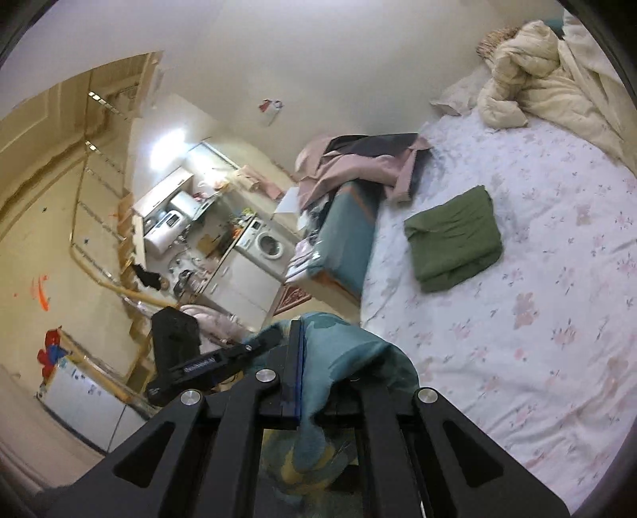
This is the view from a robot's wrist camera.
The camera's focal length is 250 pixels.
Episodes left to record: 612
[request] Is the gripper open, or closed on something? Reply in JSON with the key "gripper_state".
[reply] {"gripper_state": "closed on something"}
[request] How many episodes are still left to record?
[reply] There are 612 episodes left to record.
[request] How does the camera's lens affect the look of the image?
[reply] The wide-angle lens bends straight lines and darkens the corners.
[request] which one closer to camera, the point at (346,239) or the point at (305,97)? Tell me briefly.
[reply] The point at (346,239) is in front.
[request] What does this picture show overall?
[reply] It shows a tilted wide-angle view of a lived-in room, with a black gripper holding a bluish cloth beside a bed with a floral sheet, and a kitchen area with a washing machine in the background.
